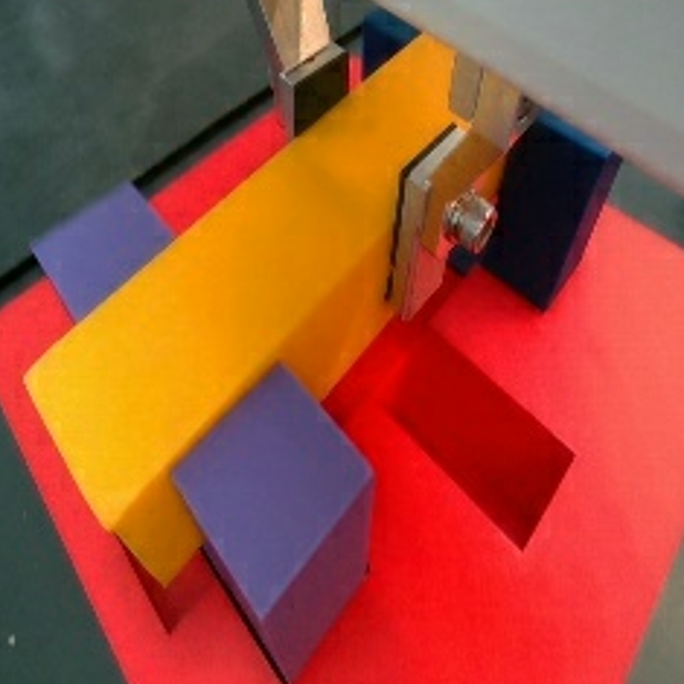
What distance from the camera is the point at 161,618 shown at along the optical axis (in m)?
0.133

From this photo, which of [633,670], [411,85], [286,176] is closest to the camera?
[286,176]

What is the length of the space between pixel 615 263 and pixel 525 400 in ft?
0.231

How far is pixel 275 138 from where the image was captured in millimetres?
241

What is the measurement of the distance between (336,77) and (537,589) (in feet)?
0.415

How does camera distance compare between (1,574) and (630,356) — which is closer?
(630,356)

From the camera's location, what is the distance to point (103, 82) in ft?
0.973

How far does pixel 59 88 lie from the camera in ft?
0.930

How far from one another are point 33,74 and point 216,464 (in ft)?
0.943

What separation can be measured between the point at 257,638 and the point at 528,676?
0.074 meters

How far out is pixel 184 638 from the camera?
12.8cm

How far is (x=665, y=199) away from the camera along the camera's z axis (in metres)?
0.291

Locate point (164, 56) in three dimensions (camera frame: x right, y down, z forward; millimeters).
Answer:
(-126, -152, 317)

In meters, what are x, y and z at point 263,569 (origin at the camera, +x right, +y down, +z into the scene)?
(-0.014, 0.031, 0.083)

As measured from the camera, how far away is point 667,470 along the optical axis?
14.9 cm

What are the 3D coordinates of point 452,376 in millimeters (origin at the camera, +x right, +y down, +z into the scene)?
(44, 10, 182)

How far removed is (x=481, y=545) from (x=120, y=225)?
127 millimetres

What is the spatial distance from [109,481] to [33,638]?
0.461ft

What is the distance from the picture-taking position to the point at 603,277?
189 mm

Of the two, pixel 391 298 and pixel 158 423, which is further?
pixel 391 298

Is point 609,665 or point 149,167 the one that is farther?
point 149,167

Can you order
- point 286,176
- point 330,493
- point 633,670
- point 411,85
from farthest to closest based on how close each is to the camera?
point 633,670 > point 411,85 > point 286,176 > point 330,493

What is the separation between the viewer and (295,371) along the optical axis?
0.110 m
